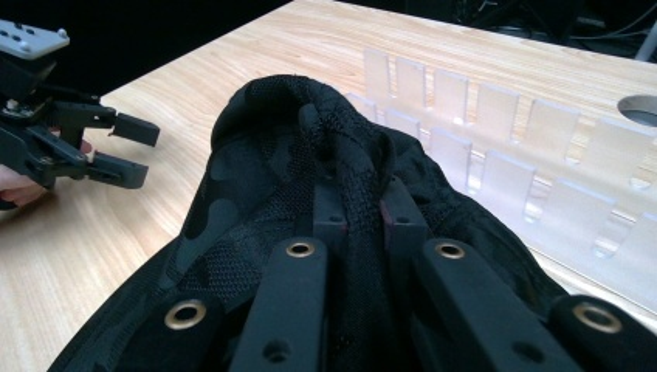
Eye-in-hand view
* **the spot at pixel (608, 265)-the spot at pixel (516, 22) closer to camera:** the spot at pixel (608, 265)
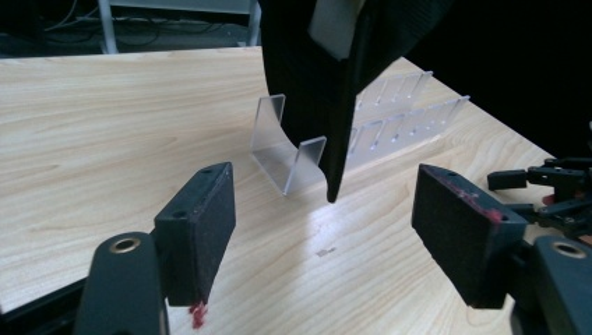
* **the spot at pixel (268, 24)-the spot at pixel (465, 140) closer to camera:** the spot at pixel (268, 24)
